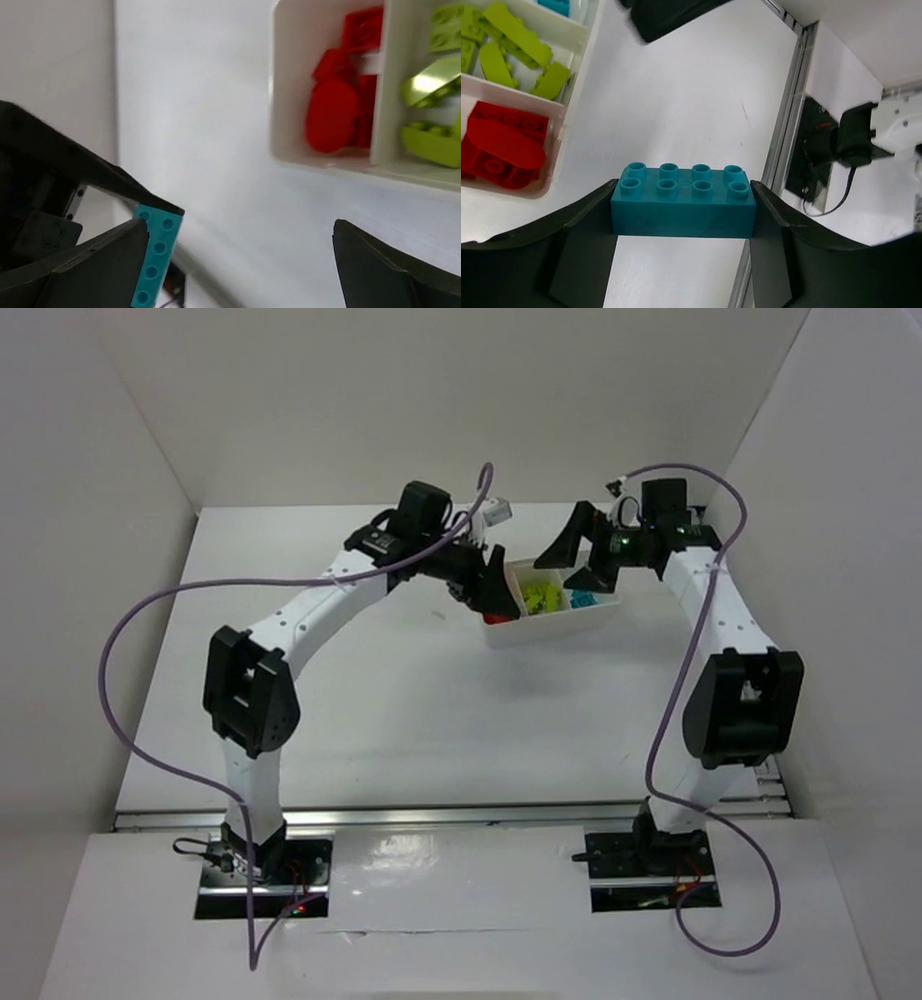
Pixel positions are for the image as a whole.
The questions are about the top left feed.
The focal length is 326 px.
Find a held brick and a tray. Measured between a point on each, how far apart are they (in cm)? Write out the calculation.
Held brick: pixel (155, 256), depth ~ 21.1 cm
Tray: pixel (378, 165), depth ~ 25.5 cm
Difference across the image ~ 17.4 cm
Depth difference = 25.5 - 21.1 = 4.4 cm
Straight-line distance = sqrt(difference across the image**2 + depth difference**2) = sqrt(17.4**2 + 4.4**2) = 17.9 cm
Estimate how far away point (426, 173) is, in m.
0.230
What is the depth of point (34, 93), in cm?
70.8
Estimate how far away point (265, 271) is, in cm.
48.1
